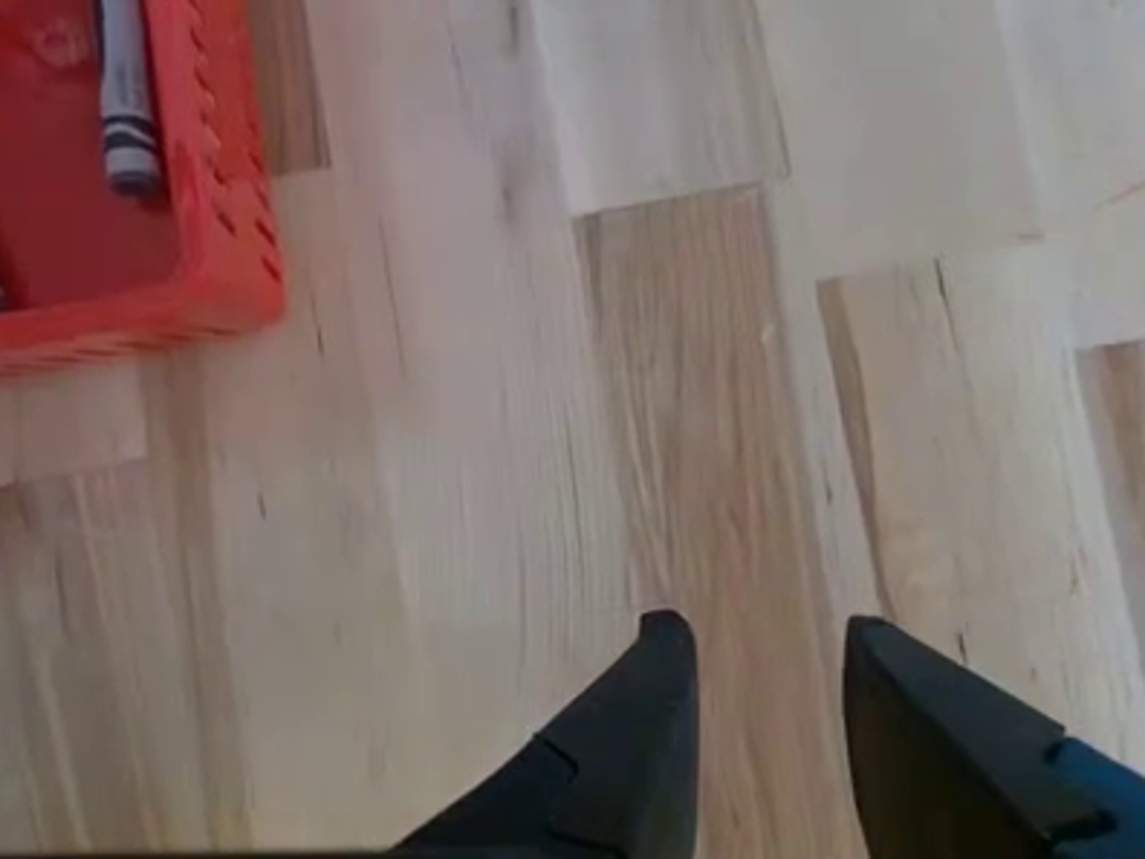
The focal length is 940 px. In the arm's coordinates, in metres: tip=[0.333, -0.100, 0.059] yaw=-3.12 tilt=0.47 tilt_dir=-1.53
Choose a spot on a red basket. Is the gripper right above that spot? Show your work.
Red basket: at (108, 258)
Spot straight below the gripper: (757, 633)
Offset right in the picture ≈ -0.124 m
Offset up in the picture ≈ 0.072 m
Picture right, in the arm's axes = (cos(yaw), sin(yaw)) = (cos(-3.12), sin(-3.12)) = (-1.000, -0.022)
Picture up, in the arm's axes = (-sin(yaw), cos(yaw)) = (0.022, -1.000)
Move = offset right * picture right + offset up * picture up = -0.124 * (-1.000, -0.022) + 0.072 * (0.022, -1.000) = (0.126, -0.069) m
Target = tip + move = (0.333, -0.100) + (0.126, -0.069) = (0.459, -0.169) m
Length of the move = sqrt(0.126^2 + (-0.069)^2) = 0.144 m
Lined up (within 0.02 m)? 0.144 >= 0.02, so no
